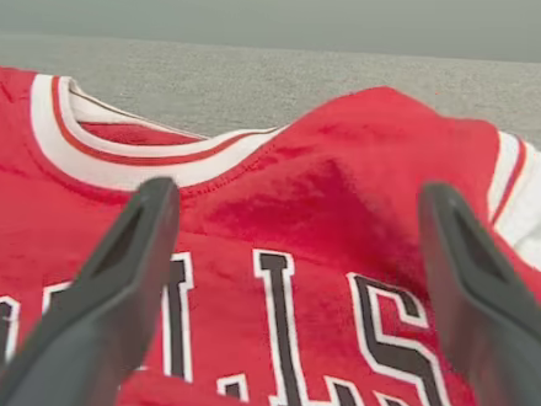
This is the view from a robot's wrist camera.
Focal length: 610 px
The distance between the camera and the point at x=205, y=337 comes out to 19.4 centimeters.
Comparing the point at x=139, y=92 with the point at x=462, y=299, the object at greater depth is the point at x=139, y=92.
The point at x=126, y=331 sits 8.2 centimeters from the camera.
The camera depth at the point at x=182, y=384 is 18.3 centimeters.
